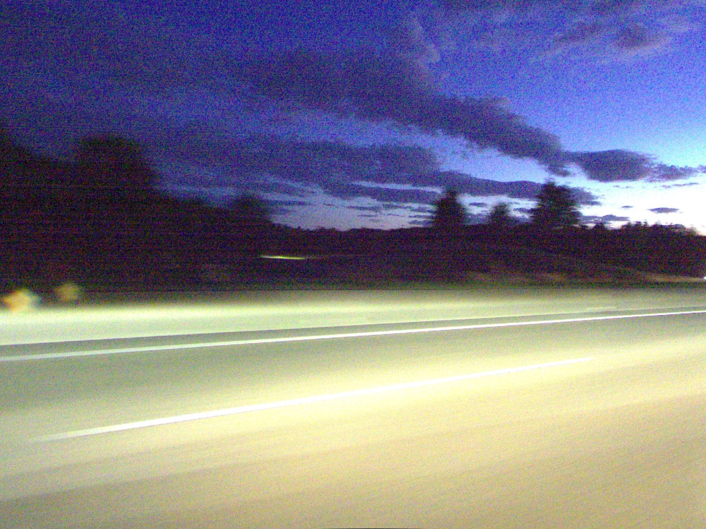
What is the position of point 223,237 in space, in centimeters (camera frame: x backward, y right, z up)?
(-4738, -1386, 275)

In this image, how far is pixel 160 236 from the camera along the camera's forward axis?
37.9 metres

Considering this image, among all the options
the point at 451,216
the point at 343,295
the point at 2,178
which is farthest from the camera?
the point at 451,216

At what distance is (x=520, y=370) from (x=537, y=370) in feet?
0.87

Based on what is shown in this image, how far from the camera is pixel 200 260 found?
41.0 metres

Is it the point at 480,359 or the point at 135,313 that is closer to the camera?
the point at 480,359

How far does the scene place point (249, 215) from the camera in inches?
2078

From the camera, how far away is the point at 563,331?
993 cm

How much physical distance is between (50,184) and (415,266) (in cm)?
2977

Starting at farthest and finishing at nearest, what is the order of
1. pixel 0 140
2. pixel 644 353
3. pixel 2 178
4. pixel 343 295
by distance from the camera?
1. pixel 0 140
2. pixel 2 178
3. pixel 343 295
4. pixel 644 353

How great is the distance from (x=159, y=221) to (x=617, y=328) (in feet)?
126

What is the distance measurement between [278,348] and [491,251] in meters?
47.3

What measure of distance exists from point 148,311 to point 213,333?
4.14 ft

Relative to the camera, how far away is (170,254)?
38.1 meters

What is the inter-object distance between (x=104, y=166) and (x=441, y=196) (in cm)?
3533

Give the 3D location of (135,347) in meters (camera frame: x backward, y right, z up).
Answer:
(-7.35, -3.57, -1.31)

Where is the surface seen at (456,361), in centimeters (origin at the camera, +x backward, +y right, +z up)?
(-662, 161, -144)

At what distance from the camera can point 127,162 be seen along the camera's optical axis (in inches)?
1655

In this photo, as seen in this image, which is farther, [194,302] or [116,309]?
[194,302]

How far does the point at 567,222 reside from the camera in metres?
77.1

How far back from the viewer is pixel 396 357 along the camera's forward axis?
22.7 feet

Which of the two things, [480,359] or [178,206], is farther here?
[178,206]

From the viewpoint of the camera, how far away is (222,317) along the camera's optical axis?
9.06 meters
